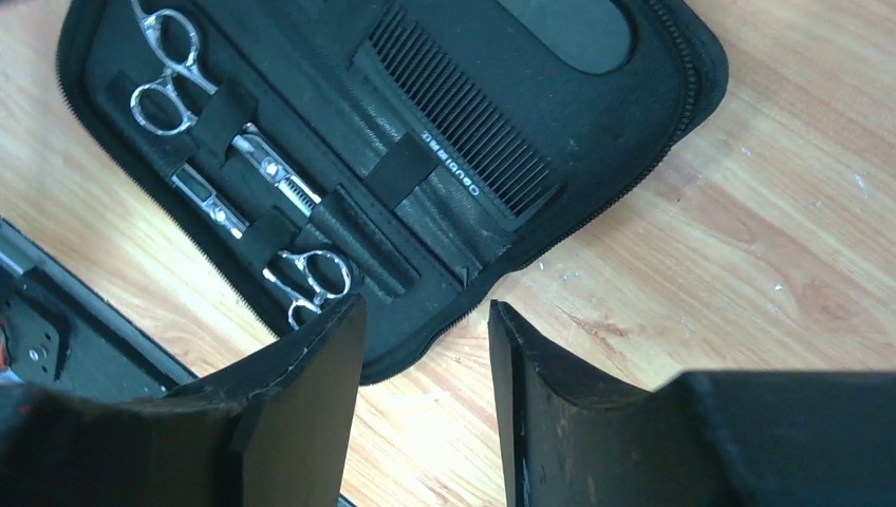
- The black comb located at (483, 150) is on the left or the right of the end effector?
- right
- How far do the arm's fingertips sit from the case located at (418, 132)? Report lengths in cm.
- about 6.5 cm
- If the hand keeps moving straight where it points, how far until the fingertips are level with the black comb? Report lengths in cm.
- about 5.3 cm
